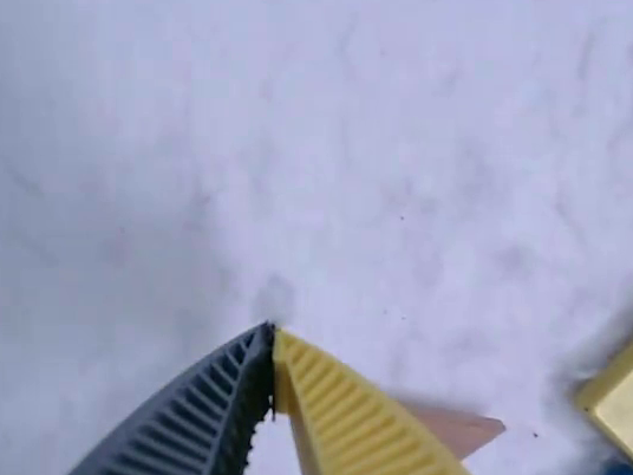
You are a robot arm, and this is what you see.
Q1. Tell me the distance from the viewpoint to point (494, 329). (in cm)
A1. 15.1 centimetres.

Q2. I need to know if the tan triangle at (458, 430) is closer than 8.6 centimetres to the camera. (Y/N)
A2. N.

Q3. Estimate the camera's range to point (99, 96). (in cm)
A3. 14.6 centimetres.

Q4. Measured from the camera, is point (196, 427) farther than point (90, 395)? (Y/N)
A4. N.

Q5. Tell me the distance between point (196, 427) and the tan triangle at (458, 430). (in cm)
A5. 8.1 centimetres.

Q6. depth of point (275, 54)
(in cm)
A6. 14.6 centimetres.

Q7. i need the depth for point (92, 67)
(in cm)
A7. 14.6 centimetres.

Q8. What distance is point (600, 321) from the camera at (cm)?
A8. 15.1 centimetres.

